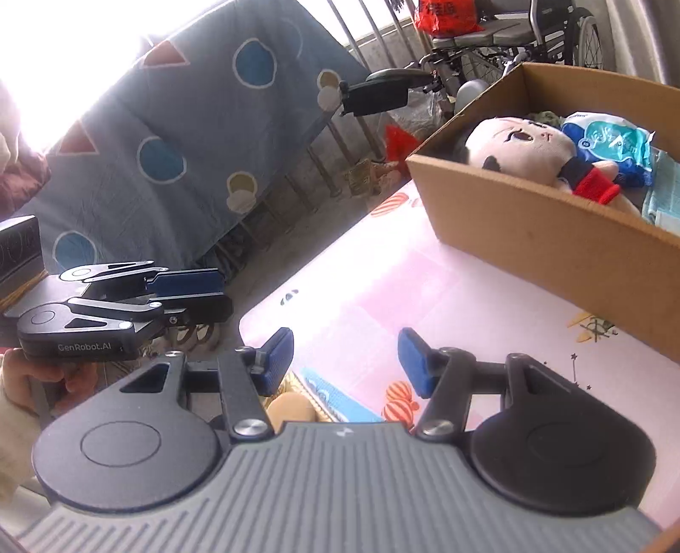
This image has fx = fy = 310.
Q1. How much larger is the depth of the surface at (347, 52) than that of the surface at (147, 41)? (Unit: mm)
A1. About 340 millimetres.

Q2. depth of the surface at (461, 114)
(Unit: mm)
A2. Around 329 millimetres.

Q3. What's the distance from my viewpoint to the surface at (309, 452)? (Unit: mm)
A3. 50 millimetres, roughly.

